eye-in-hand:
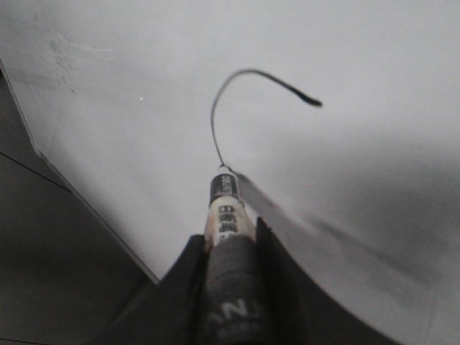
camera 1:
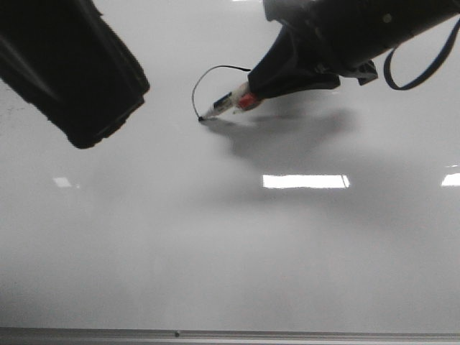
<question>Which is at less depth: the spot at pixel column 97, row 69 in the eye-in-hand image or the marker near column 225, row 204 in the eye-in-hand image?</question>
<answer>The marker near column 225, row 204 in the eye-in-hand image is closest.</answer>
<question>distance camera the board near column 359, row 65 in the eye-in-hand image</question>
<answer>Around 4.7 inches.</answer>
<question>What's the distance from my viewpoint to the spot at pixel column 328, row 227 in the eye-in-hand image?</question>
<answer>Close to 6.6 inches.</answer>
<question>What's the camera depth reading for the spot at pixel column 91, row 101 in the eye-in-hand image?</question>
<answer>The spot at pixel column 91, row 101 in the eye-in-hand image sits about 12.8 inches away.</answer>
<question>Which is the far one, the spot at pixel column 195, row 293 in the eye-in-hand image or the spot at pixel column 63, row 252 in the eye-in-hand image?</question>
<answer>The spot at pixel column 63, row 252 in the eye-in-hand image.</answer>
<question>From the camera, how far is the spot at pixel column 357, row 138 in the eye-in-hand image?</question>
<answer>It's roughly 5.3 inches from the lens.</answer>
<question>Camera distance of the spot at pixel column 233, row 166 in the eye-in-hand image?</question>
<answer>Estimated at 8.0 inches.</answer>
